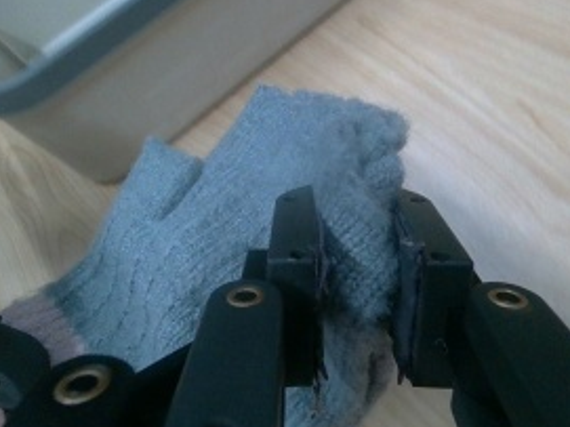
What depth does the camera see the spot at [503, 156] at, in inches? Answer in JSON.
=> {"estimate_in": 8.4}
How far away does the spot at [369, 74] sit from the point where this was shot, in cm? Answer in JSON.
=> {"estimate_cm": 26.1}
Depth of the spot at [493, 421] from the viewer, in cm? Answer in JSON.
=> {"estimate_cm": 6.1}
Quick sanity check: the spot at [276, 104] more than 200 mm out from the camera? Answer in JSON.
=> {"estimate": false}
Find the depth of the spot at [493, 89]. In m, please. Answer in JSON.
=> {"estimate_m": 0.232}
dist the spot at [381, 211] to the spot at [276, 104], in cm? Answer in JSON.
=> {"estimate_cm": 5.0}
